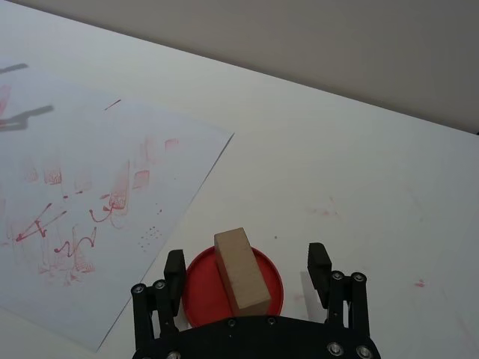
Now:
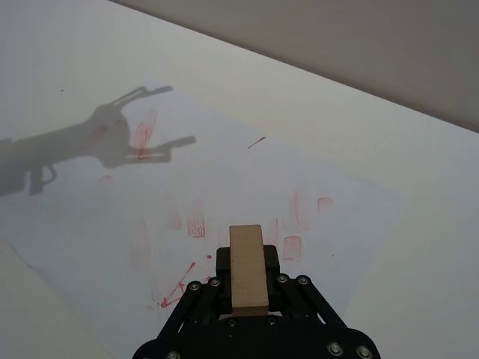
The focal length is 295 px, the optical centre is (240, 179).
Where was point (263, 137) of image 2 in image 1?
[119, 99]
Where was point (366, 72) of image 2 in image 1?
[208, 43]
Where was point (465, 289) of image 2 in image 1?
[275, 186]
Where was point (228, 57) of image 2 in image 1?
[86, 38]
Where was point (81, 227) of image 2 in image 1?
out of view
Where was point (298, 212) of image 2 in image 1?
[147, 152]
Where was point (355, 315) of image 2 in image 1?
[192, 219]
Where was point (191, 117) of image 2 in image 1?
[47, 88]
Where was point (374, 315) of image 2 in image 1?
[207, 216]
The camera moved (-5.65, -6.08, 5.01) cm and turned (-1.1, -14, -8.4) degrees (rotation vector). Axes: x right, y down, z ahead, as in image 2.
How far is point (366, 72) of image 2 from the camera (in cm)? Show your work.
In image 1: (208, 43)
Lens distortion: small
Without the rotation = (208, 43) rotated by (1.1, 14, 8.4) degrees = (301, 36)
Parallax in x = 301 - 366 = -65 px
Pixels from centre = 301 - 240 = 61 px
Depth = (focal length * move right - pixels from centre * move ahead) / parallax = (295 * (-5.65) - 61 * 5.01) / (-65) = (-1666.75 - 305.61) / (-65) = -1972.36 / (-65) = 30.3 cm
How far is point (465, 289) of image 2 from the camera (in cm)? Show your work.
In image 1: (275, 186)
Lens distortion: small
Without the rotation = (275, 186) rotated by (1.1, 14, 8.4) degrees = (350, 191)
Parallax in x = 350 - 465 = -115 px
Pixels from centre = 350 - 240 = 110 px
Depth = (focal length * move right - pixels from centre * move ahead) / parallax = (295 * (-5.65) - 110 * 5.01) / (-115) = (-1666.75 - 551.1) / (-115) = -2217.85 / (-115) = 19.3 cm
